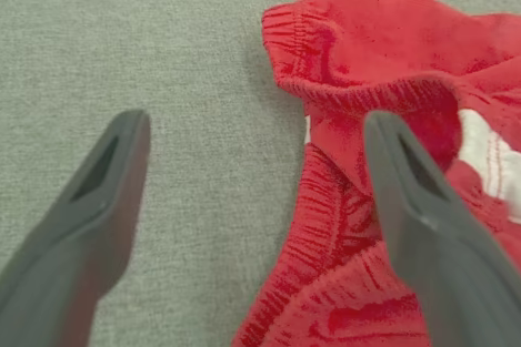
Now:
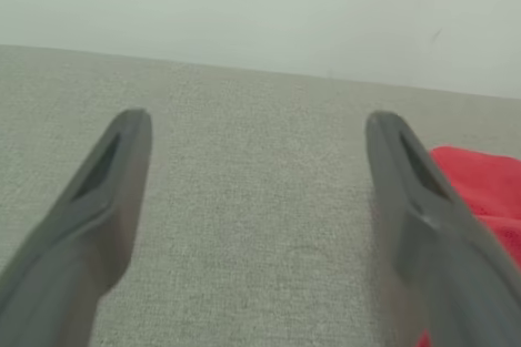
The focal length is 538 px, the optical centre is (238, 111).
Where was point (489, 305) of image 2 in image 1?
on the gripper
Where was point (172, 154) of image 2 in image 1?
out of view
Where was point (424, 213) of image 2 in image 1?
on the gripper
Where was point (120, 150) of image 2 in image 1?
on the gripper
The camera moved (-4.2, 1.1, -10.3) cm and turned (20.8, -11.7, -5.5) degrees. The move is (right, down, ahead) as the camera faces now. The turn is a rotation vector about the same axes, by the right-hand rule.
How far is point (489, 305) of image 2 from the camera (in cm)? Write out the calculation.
In image 1: it moves with the camera, so can't triangulate
Estimated depth ~ 6.8 cm
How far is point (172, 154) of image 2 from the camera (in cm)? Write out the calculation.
In image 1: out of view, so can't triangulate
Estimated depth ~ 35.0 cm
